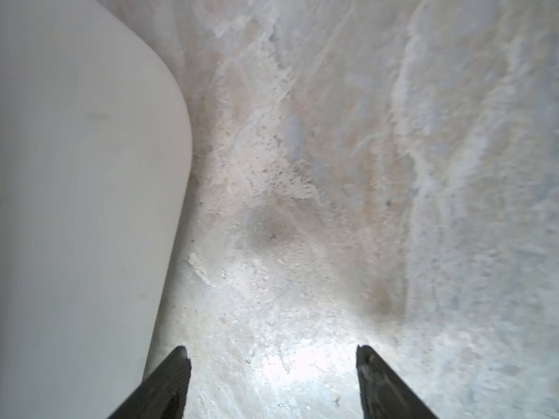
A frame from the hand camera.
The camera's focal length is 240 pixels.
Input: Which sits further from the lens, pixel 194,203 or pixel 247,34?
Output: Pixel 194,203
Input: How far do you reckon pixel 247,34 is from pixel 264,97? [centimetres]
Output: About 2.9 cm
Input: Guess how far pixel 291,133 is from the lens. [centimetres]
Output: About 11.5 cm
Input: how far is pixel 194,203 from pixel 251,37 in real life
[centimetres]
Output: About 8.5 cm
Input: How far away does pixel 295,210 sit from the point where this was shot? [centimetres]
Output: About 11.7 cm
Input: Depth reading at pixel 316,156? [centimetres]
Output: About 11.2 cm
